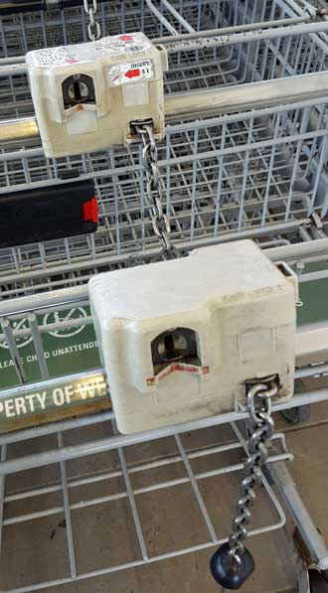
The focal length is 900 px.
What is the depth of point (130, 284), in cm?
56.9
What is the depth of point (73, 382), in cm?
62.7
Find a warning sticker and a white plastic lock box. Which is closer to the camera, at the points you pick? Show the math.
Warning sticker: at (131, 72), depth ≈ 78.5 cm
White plastic lock box: at (194, 334), depth ≈ 56.2 cm
Compare the depths: 56.2 < 78.5
Closer to the camera: white plastic lock box
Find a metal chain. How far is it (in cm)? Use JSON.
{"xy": [252, 461], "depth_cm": 57.4}
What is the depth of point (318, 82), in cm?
82.1
